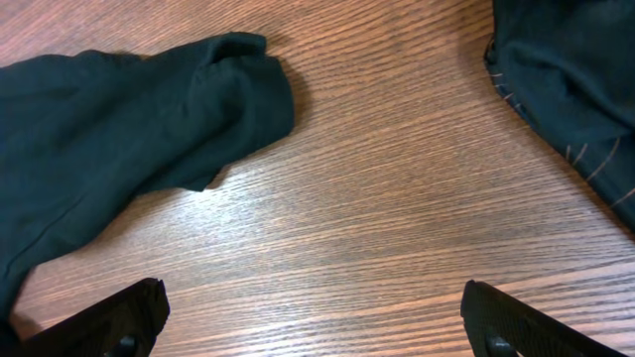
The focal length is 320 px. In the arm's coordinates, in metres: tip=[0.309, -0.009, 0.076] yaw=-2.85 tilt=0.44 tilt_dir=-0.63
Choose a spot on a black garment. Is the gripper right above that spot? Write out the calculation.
Black garment: at (561, 51)
Going straight down, the gripper lands at: (358, 227)
Offset right in the picture ≈ 0.082 m
Offset up in the picture ≈ 0.082 m
Picture right, in the arm's axes = (cos(yaw), sin(yaw)) = (cos(-2.85), sin(-2.85)) = (-0.958, -0.287)
Picture up, in the arm's axes = (-sin(yaw), cos(yaw)) = (0.287, -0.958)
Move = offset right × picture right + offset up × picture up = 0.082 × (-0.958, -0.287) + 0.082 × (0.287, -0.958) = (-0.055, -0.102) m
New position = tip + move = (0.309, -0.009) + (-0.055, -0.102) = (0.254, -0.111) m
Length of the move = √((-0.055)² + (-0.102)²) = 0.116 m
Lined up (within 0.02 m)? 0.116 ≥ 0.02, so no
